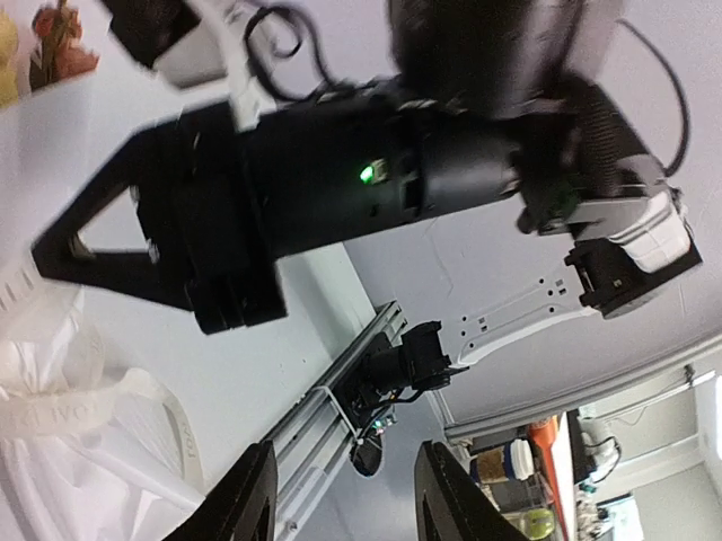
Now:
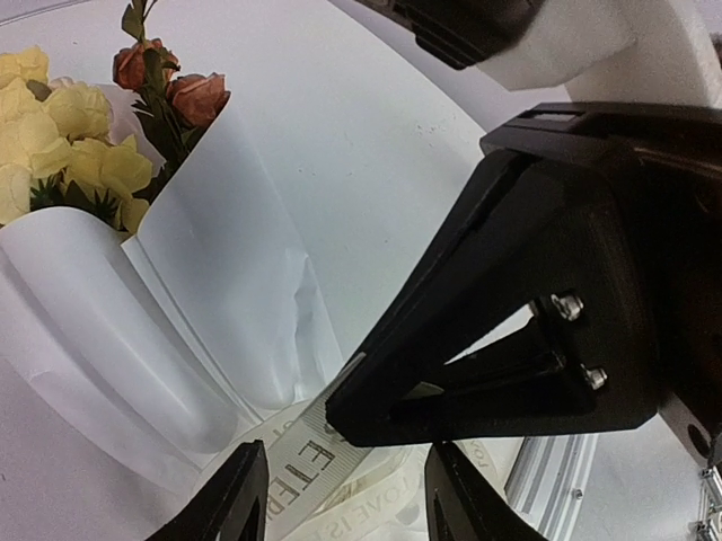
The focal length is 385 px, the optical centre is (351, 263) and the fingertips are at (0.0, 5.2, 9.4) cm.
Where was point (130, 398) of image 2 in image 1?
out of view
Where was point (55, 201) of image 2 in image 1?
out of view
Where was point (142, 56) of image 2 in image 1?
[56, 17]
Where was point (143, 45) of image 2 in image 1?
[60, 10]
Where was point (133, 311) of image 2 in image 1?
out of view
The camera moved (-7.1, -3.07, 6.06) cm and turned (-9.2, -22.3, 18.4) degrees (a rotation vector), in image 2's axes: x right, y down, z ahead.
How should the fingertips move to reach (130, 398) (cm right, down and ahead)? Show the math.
Same point in image 1: out of view, so can't triangulate
Depth by eye ≈ 13.4 cm
Right of the camera ≈ -9.1 cm
Down from the camera ≈ 5.6 cm
From the fingertips = (right, down, depth) − fingertips = (-9.1, 5.6, 13.4) − (0.0, 5.2, 9.4) = (-9.1, 0.4, 4.0) cm
Between the fingers? no
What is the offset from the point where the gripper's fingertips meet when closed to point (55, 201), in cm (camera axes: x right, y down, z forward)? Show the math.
Same point in image 1: out of view, so can't triangulate
Depth by eye ≈ 14.9 cm
Right of the camera ≈ -14.5 cm
Down from the camera ≈ -3.1 cm
From the fingertips = (right, down, depth) − fingertips = (-14.5, -3.1, 14.9) − (0.0, 5.2, 9.4) = (-14.5, -8.3, 5.5) cm
Between the fingers? no
